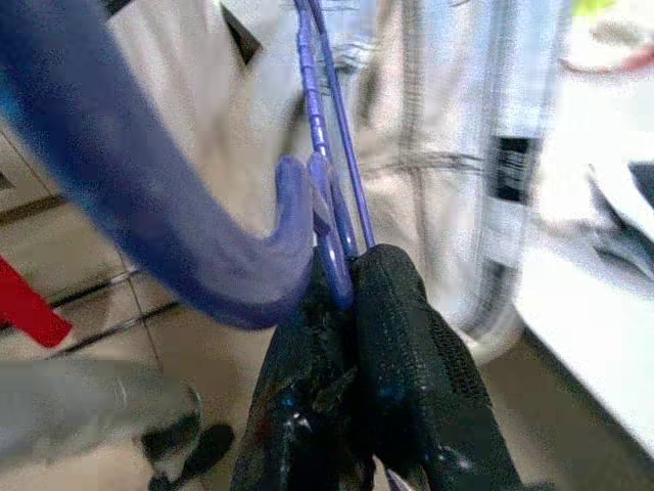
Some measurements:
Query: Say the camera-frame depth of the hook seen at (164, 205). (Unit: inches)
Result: 1.9 inches.
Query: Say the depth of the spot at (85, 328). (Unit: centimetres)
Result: 87.4 centimetres.
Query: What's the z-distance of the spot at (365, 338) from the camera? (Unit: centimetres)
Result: 6.5 centimetres.
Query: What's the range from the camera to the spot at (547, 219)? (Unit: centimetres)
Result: 29.9 centimetres.
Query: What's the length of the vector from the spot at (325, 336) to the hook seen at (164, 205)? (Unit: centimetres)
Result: 3.1 centimetres.
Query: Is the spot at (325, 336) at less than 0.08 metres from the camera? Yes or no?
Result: Yes.
